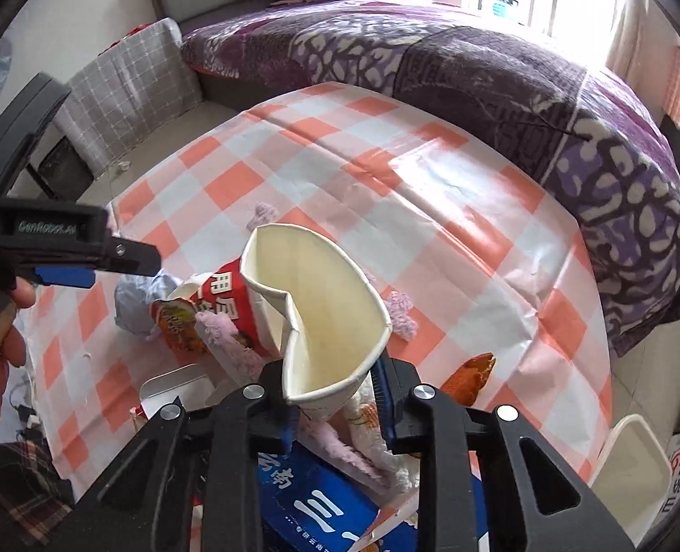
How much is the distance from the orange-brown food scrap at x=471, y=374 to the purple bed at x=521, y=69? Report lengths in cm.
40.5 cm
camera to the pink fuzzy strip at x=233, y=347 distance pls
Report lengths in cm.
13.5 cm
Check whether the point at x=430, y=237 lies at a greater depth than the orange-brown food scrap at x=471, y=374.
Yes
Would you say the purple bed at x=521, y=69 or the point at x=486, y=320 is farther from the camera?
The purple bed at x=521, y=69
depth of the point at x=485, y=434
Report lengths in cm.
6.4 cm
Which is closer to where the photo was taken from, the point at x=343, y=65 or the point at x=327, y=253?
The point at x=327, y=253
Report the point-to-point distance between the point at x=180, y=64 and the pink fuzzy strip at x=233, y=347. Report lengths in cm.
134.5 cm
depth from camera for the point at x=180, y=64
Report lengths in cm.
80.1 cm
